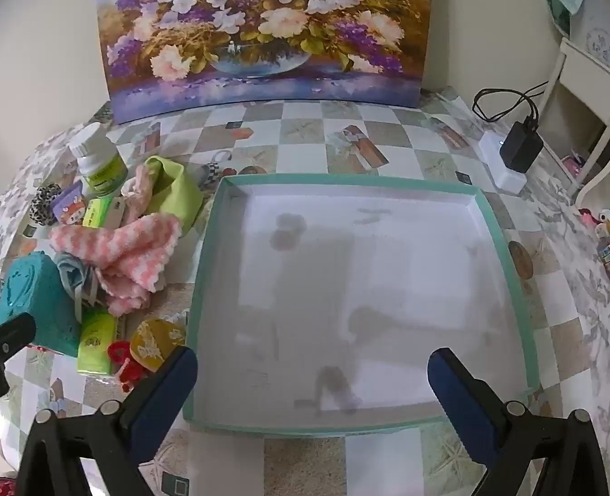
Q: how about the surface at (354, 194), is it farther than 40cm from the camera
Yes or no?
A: no
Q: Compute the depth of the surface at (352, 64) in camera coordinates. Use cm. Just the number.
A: 40
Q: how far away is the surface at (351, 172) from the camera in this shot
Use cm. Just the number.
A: 33
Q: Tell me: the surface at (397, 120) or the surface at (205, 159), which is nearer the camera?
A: surface at (205, 159)
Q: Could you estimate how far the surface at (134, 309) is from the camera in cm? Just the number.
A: 23
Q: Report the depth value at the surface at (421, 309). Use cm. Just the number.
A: 23
